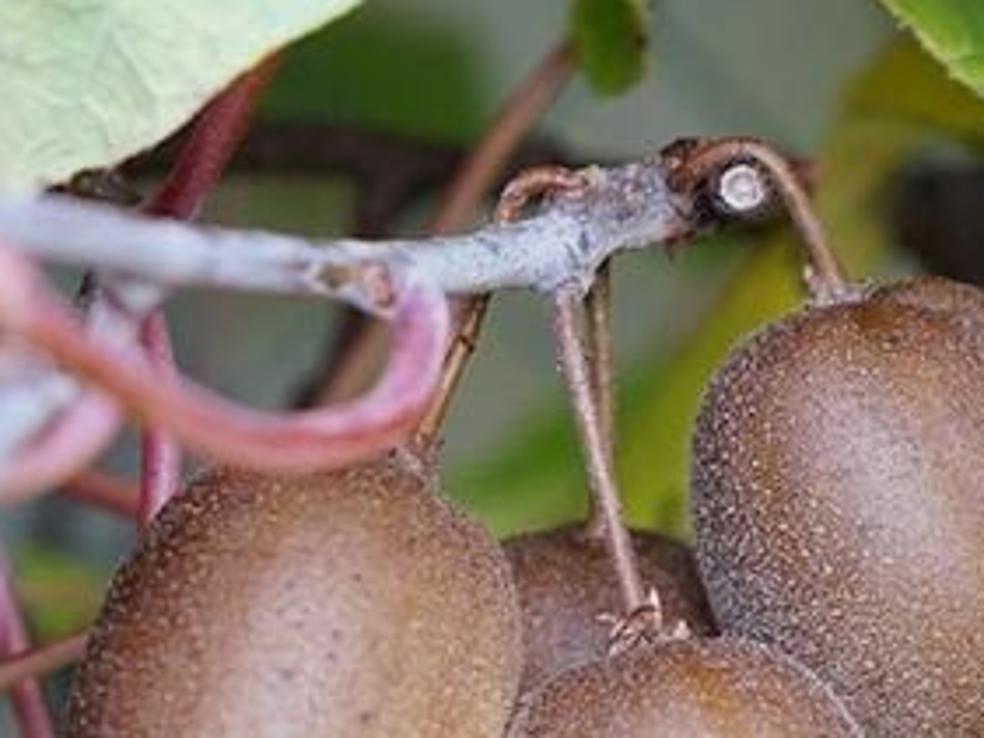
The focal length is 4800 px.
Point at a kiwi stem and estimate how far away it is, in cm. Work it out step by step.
Pixel: (597, 442)
Opposite edges: (562, 292), (632, 613)
Apparent size = sqrt((632 - 562)^2 + (613 - 292)^2) = 329 px
Physical size ≈ 3.6 cm
Depth = focal length * physical size / apparent size = 4800 * 3.6 / 329 = 52.5 cm
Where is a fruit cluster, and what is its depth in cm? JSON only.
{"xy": [628, 732], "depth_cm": 51.0}
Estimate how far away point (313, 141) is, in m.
0.734
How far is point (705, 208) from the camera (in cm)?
53.9
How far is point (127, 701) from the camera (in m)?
0.503
